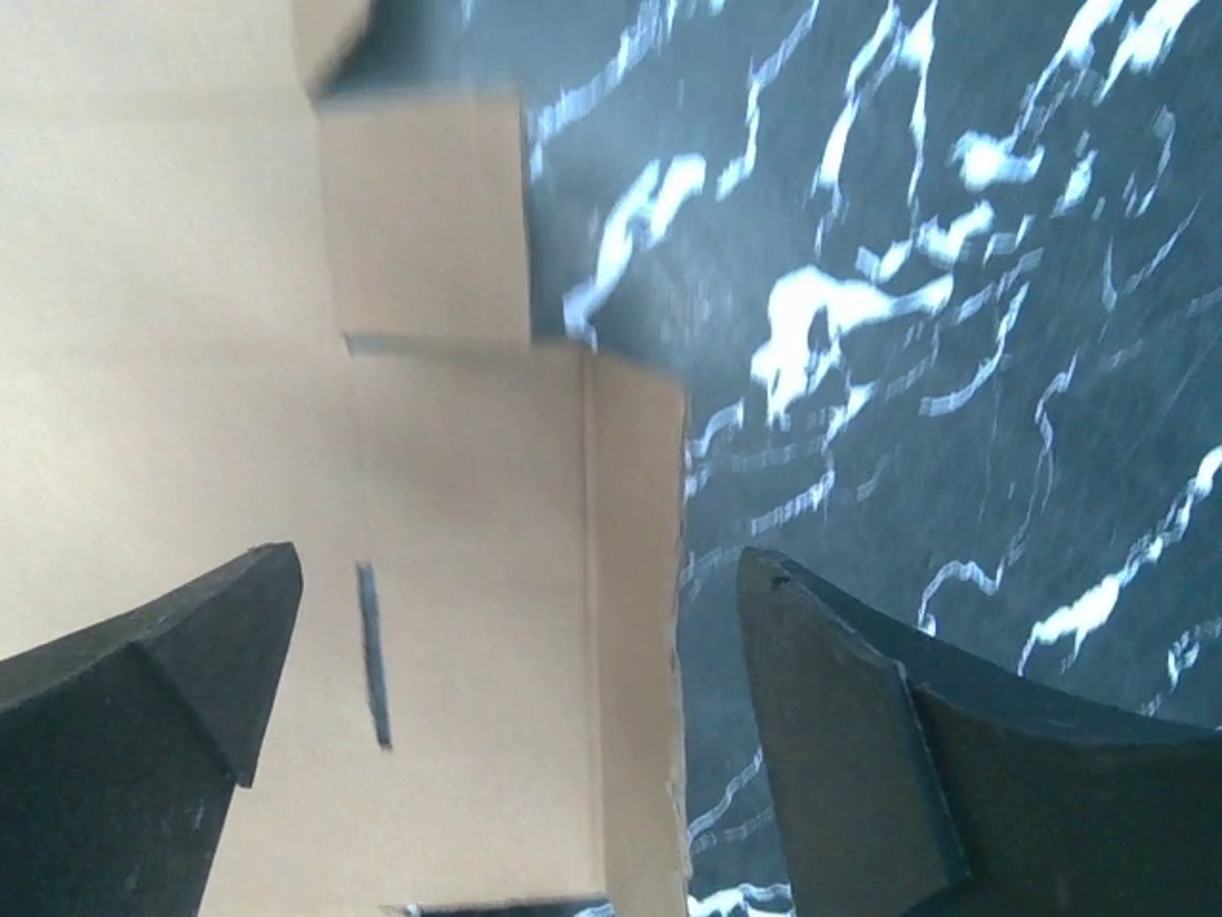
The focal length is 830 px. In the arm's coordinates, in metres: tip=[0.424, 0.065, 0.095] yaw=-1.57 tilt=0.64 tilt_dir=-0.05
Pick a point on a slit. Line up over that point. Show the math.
Slit: pixel (365, 568)
Spot straight below the gripper: (510, 464)
Error right in the image ≈ -0.042 m
Error up in the image ≈ -0.029 m
Image right, in the arm's axes = (cos(yaw), sin(yaw)) = (cos(-1.57), sin(-1.57)) = (0.001, -1.000)
Image up, in the arm's axes = (-sin(yaw), cos(yaw)) = (1.000, 0.001)
Move = error right * image right + error up * image up = -0.042 * (0.001, -1.000) + (-0.029) * (1.000, 0.001) = (-0.029, 0.042) m
New position = tip + move = (0.424, 0.065) + (-0.029, 0.042) = (0.395, 0.107) m
Distance to move = sqrt((-0.029)^2 + 0.042^2) = 0.051 m
Lined up before moving (within 0.02 m)? 0.051 >= 0.02, so no
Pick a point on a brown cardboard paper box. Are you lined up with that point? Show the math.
Brown cardboard paper box: pixel (140, 348)
Spot straight below the gripper: (510, 464)
Error right in the image ≈ -0.096 m
Error up in the image ≈ 0.033 m
Image right, in the arm's axes = (cos(yaw), sin(yaw)) = (cos(-1.57), sin(-1.57)) = (0.001, -1.000)
Image up, in the arm's axes = (-sin(yaw), cos(yaw)) = (1.000, 0.001)
Move = error right * image right + error up * image up = -0.096 * (0.001, -1.000) + 0.033 * (1.000, 0.001) = (0.033, 0.096) m
New position = tip + move = (0.424, 0.065) + (0.033, 0.096) = (0.457, 0.161) m
Distance to move = sqrt(0.033^2 + 0.096^2) = 0.102 m
Lined up (within 0.02 m)? 0.102 >= 0.02, so no
